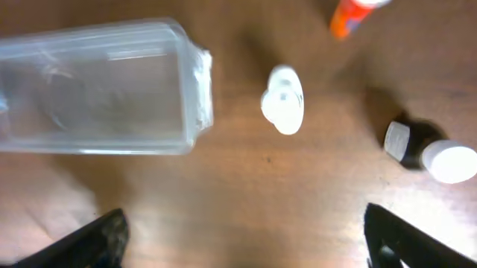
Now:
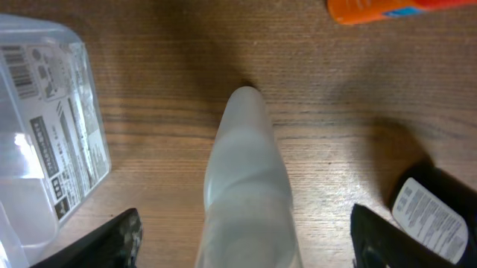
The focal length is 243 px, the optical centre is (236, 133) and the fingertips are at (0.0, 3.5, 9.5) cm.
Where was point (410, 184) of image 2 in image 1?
[390, 124]
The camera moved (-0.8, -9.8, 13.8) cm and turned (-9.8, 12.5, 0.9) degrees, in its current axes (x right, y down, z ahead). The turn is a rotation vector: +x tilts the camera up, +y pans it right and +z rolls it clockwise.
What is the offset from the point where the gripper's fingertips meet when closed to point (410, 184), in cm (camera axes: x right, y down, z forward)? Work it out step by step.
Same point in image 1: (390, 124)
Lens distortion: small
Without the rotation = (390, 124) rotated by (9.8, -12.5, -0.9) degrees = (326, 83)
Parallax in y = 83 - 184 = -101 px
Pixels from centre = 83 - 133 = -50 px
Depth = (focal length · move down - pixels from centre · move ahead) / parallax = (243 · (-9.8) - (-50) · 13.8) / (-101) = (-2381.4 - (-690)) / (-101) = -1691.4 / (-101) = 16.7 cm
Right of the camera ≈ 12.1 cm
Down from the camera ≈ 3.6 cm
From the fingertips = (right, down, depth) - fingertips = (12.1, 3.6, 16.7) - (0.0, 3.5, 9.5) = (12.1, 0.1, 7.2) cm
Would closing now pinch that exact spot? no
